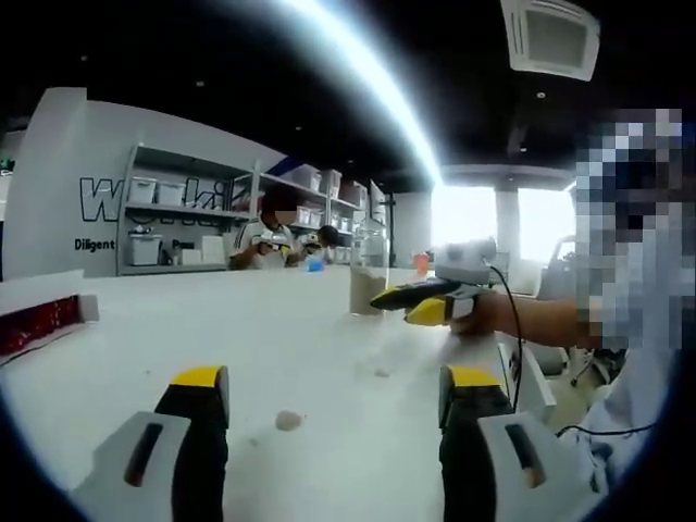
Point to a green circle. can't see any green circle
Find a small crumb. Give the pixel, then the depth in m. (287, 421), 0.14 metres
